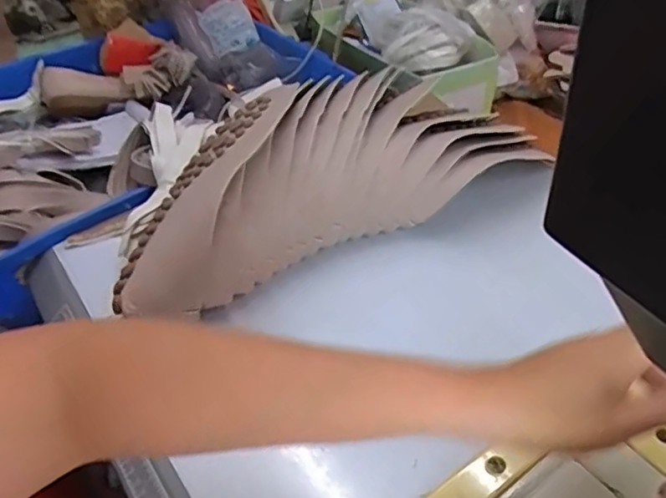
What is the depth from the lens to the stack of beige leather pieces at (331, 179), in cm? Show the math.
Edges: (115, 314), (532, 135)
Physical size across the view ~ 42.9 cm
Size in pixels = sqrt((532 - 115)**2 + (314 - 135)**2) = 454 px
Focal length ~ 610 px
Depth = focal length * physical size / size in pixels = 610 * 42.9 / 454 = 57.6 cm
